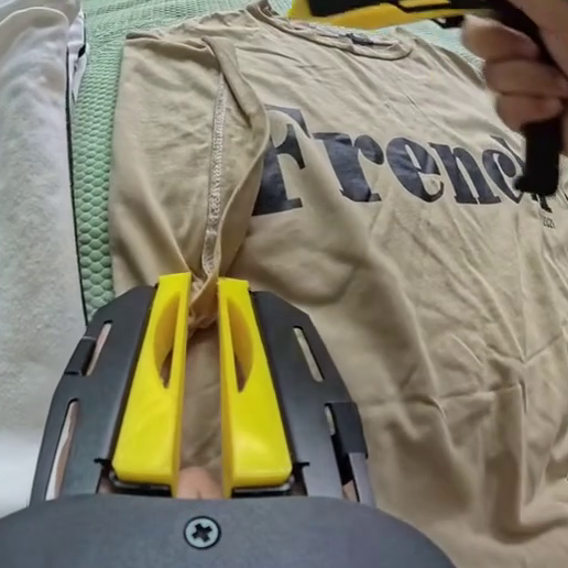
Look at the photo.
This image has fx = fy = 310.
pixel 197,352 observed depth (mm): 161
nearest pick (pixel 463,167, pixel 337,137): pixel 337,137
nearer to lens (pixel 47,94 / pixel 214,55): pixel 47,94
pixel 140,441 depth (mm): 60
range to pixel 79,210 (mm): 166
